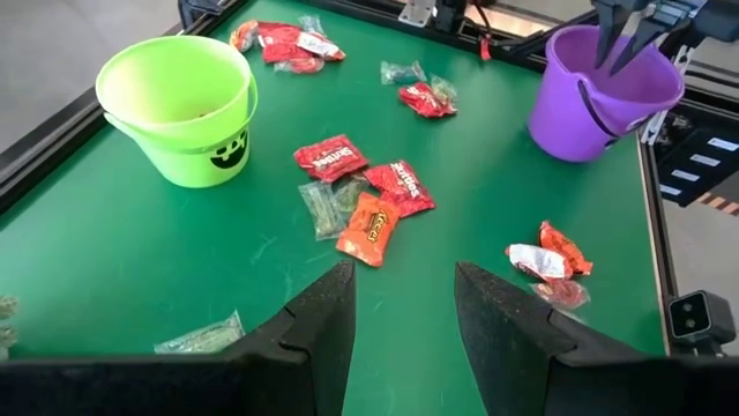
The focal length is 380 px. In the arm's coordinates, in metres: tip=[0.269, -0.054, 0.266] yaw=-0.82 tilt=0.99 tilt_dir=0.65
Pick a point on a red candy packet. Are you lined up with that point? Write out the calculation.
Red candy packet: pixel (329, 157)
Where the gripper would land if lowered straight down: below the picture
Gap right in the picture ≈ -0.028 m
Gap up in the picture ≈ 0.294 m
Picture right, in the arm's axes = (cos(yaw), sin(yaw)) = (cos(-0.82), sin(-0.82)) = (0.682, -0.731)
Picture up, in the arm's axes = (-sin(yaw), cos(yaw)) = (0.731, 0.682)
Move = gap right * picture right + gap up * picture up = -0.028 * (0.682, -0.731) + 0.294 * (0.731, 0.682) = (0.196, 0.221) m
Goal = tip + move = (0.269, -0.054) + (0.196, 0.221) = (0.465, 0.167) m
Distance to move = sqrt(0.196^2 + 0.221^2) = 0.295 m
Lined up (within 0.02 m)? 0.295 >= 0.02, so no
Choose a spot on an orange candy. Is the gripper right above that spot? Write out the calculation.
Orange candy: pixel (365, 236)
Where the gripper would land if lowered straight down: below the picture
Gap right in the picture ≈ 0.019 m
Gap up in the picture ≈ 0.175 m
Picture right, in the arm's axes = (cos(yaw), sin(yaw)) = (cos(-0.82), sin(-0.82)) = (0.682, -0.731)
Picture up, in the arm's axes = (-sin(yaw), cos(yaw)) = (0.731, 0.682)
Move = gap right * picture right + gap up * picture up = 0.019 * (0.682, -0.731) + 0.175 * (0.731, 0.682) = (0.141, 0.105) m
Goal = tip + move = (0.269, -0.054) + (0.141, 0.105) = (0.410, 0.051) m
Distance to move = sqrt(0.141^2 + 0.105^2) = 0.176 m
Lined up (within 0.02 m)? 0.176 >= 0.02, so no
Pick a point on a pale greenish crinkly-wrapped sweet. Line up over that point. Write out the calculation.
Pale greenish crinkly-wrapped sweet: pixel (203, 341)
Where the gripper would land if lowered straight down: below the picture
Gap right in the picture ≈ -0.127 m
Gap up in the picture ≈ 0.059 m
Picture right, in the arm's axes = (cos(yaw), sin(yaw)) = (cos(-0.82), sin(-0.82)) = (0.682, -0.731)
Picture up, in the arm's axes = (-sin(yaw), cos(yaw)) = (0.731, 0.682)
Move = gap right * picture right + gap up * picture up = -0.127 * (0.682, -0.731) + 0.059 * (0.731, 0.682) = (-0.043, 0.133) m
Goal = tip + move = (0.269, -0.054) + (-0.043, 0.133) = (0.226, 0.079) m
Distance to move = sqrt((-0.043)^2 + 0.133^2) = 0.140 m
Lined up before moving (within 0.02 m)? 0.140 >= 0.02, so no
